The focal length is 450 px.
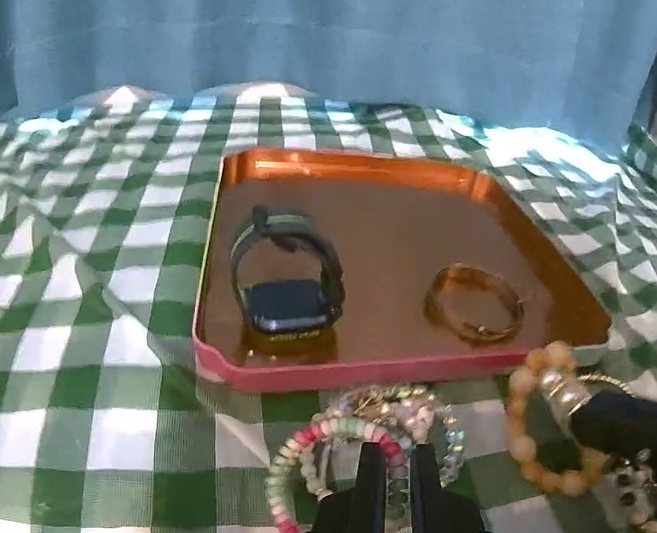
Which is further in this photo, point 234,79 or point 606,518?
point 234,79

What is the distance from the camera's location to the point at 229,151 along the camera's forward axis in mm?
423

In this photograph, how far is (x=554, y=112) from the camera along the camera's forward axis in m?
0.548

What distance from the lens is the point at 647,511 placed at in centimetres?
15.5

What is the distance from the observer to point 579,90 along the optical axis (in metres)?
0.534

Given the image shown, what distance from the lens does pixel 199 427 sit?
0.186 m

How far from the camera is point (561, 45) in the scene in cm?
48.6

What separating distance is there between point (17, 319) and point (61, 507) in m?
0.133

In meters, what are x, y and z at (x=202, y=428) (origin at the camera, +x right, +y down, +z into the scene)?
(-0.058, 0.070, 0.186)

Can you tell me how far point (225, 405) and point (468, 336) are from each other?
14.4 centimetres

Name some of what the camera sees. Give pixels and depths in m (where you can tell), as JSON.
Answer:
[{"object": "checked cloth", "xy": [26, 355], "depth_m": 0.207}, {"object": "watch", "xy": [287, 289], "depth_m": 0.244}, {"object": "pastel beaded bracelet", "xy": [318, 436]}, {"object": "smooth bangle", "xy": [475, 303]}, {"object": "glossy copper tray", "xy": [528, 238], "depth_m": 0.346}]

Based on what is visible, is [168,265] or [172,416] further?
[168,265]

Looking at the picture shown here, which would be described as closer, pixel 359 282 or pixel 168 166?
pixel 359 282

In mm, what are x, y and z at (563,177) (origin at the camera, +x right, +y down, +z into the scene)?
(293, -123, 512)

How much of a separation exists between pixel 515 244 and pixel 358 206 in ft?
0.437

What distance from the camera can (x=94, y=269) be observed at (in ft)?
0.873

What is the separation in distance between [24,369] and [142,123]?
14.99 inches

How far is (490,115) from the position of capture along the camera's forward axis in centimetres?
54.5
